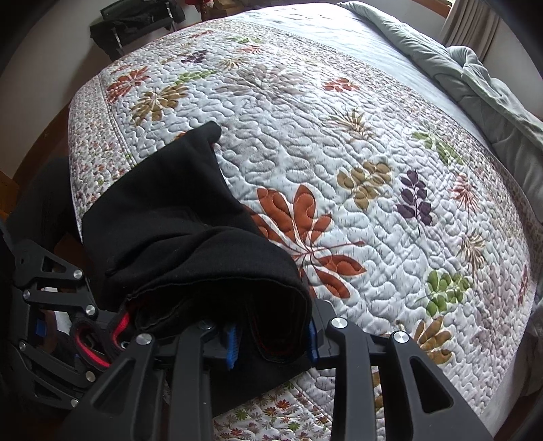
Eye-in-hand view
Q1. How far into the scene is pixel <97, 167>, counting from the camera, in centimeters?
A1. I'd estimate 27.4 cm.

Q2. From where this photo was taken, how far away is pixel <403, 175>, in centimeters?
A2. Around 24.9 cm.

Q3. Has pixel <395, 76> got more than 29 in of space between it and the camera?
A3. no

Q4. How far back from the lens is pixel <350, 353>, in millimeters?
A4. I'd say 60 mm.

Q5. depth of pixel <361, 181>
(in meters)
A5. Close to 0.243 m.

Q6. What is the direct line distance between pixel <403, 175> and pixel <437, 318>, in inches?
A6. Just about 7.9 in.

